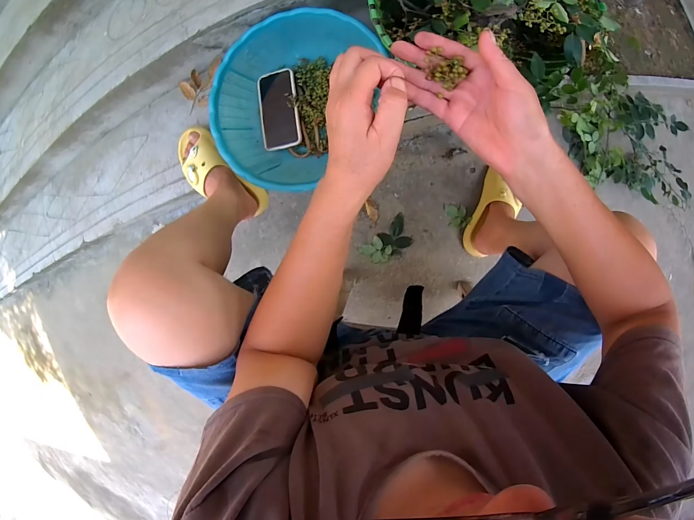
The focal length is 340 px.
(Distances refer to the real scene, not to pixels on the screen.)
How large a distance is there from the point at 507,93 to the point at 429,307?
698 millimetres

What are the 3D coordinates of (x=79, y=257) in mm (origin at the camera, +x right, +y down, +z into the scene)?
(-1041, -16, 1030)

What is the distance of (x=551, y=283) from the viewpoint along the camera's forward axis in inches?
14.52

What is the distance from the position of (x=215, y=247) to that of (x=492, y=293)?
396mm

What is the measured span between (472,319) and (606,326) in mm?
205

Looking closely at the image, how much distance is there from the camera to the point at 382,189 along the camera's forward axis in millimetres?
831

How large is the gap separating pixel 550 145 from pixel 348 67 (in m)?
0.173

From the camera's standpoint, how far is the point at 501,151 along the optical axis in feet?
0.836

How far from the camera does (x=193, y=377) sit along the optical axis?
0.340 m

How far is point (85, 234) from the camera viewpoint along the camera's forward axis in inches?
32.07

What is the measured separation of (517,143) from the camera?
24.0 cm

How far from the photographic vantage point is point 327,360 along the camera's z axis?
16.05 inches

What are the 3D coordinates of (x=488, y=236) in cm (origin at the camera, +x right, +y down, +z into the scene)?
(31.1, -5.2, 70.9)

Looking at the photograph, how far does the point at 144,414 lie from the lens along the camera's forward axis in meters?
1.165

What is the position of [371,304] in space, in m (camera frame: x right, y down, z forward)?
(0.063, 0.115, 0.888)

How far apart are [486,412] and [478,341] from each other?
12.3 cm

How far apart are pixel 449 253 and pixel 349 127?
0.645 meters

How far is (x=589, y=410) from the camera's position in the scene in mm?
206
